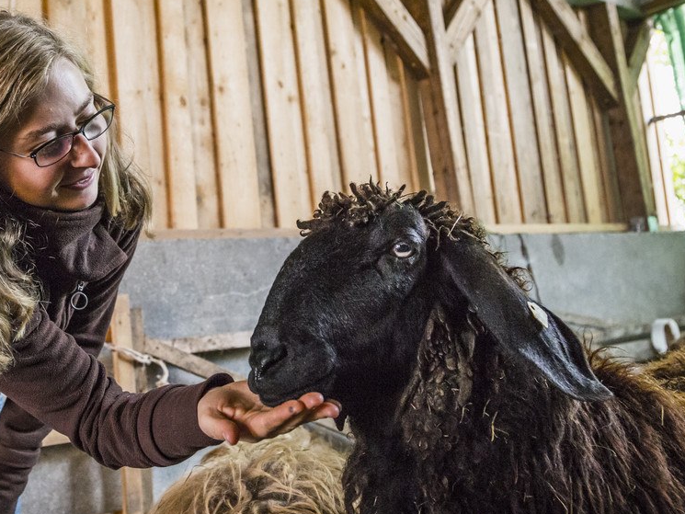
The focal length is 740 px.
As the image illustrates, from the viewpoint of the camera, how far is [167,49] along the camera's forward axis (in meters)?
4.79

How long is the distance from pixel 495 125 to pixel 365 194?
5865 millimetres

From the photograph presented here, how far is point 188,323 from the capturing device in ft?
13.6

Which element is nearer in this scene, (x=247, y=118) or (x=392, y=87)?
(x=247, y=118)

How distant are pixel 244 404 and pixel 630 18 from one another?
29.7 ft

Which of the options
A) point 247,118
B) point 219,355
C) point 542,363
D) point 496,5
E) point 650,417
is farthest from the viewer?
point 496,5

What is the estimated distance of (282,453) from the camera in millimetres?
2576

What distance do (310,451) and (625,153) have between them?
724 cm

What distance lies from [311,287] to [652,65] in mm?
9303

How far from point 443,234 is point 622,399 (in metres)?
0.59

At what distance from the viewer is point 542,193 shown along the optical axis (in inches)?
306

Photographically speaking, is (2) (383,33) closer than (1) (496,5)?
Yes

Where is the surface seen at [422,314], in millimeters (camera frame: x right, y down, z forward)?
(177, 130, 1720)

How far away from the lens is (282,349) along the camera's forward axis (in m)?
1.49

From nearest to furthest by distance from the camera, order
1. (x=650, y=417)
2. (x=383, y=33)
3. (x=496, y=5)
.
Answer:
(x=650, y=417) → (x=383, y=33) → (x=496, y=5)

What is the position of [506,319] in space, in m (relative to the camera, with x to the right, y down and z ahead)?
(0.33, 0.12, 1.56)

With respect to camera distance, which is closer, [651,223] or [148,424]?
[148,424]

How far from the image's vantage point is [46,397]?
169 cm

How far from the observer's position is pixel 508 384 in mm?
1672

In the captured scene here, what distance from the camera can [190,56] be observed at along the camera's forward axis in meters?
4.97

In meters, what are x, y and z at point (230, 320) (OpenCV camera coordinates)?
(-0.67, 0.38, 4.36)

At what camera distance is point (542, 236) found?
656cm

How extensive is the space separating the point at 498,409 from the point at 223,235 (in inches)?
132
